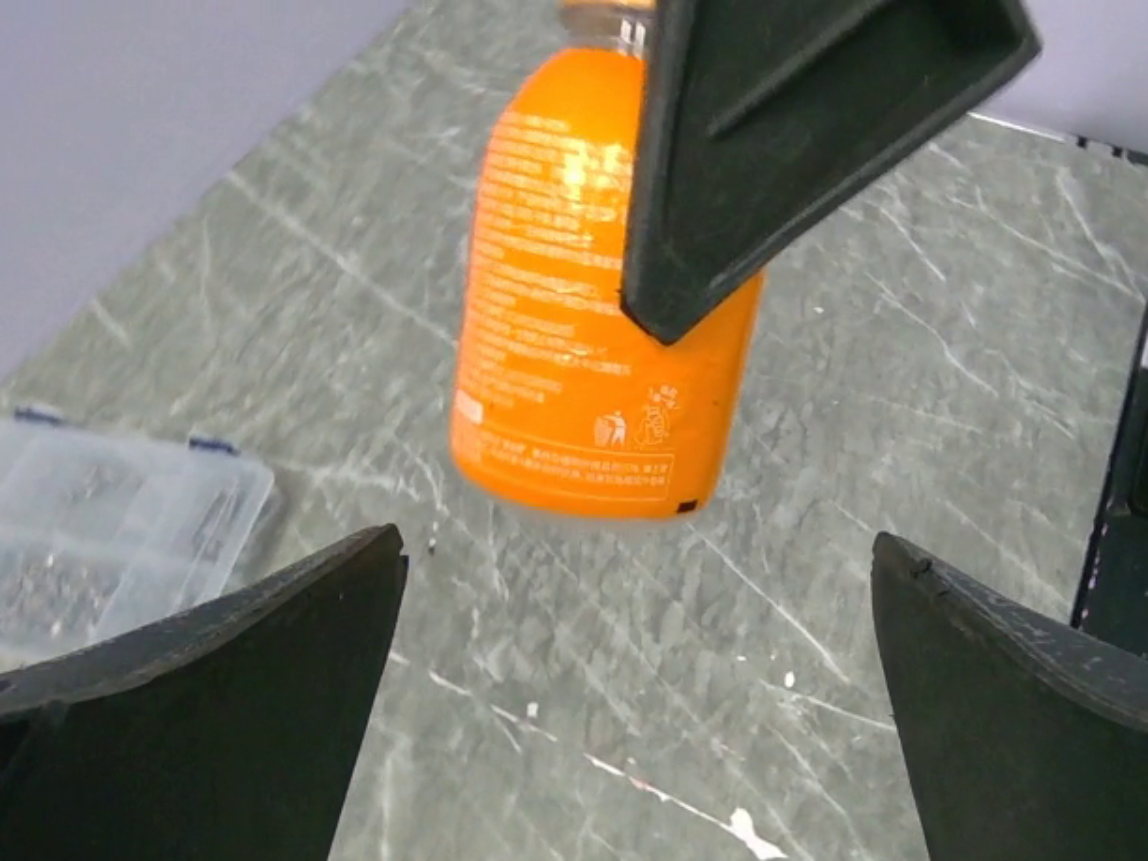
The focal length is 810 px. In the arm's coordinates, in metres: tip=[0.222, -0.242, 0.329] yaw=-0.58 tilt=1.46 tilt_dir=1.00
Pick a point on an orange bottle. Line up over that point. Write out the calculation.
Orange bottle: pixel (589, 421)
Going straight down, the gripper lands at: (676, 823)
Error right in the image ≈ -0.009 m
Error up in the image ≈ 0.024 m
Image right, in the arm's axes = (cos(yaw), sin(yaw)) = (cos(-0.58), sin(-0.58)) = (0.836, -0.548)
Image up, in the arm's axes = (-sin(yaw), cos(yaw)) = (0.548, 0.836)
Move = error right · image right + error up · image up = -0.009 · (0.836, -0.548) + 0.024 · (0.548, 0.836) = (0.006, 0.025) m
Goal = tip + move = (0.222, -0.242) + (0.006, 0.025) = (0.228, -0.217) m
Distance to move = √(0.006² + 0.025²) = 0.026 m
Lined up before the move (within 0.02 m)? 0.026 ≥ 0.02, so no
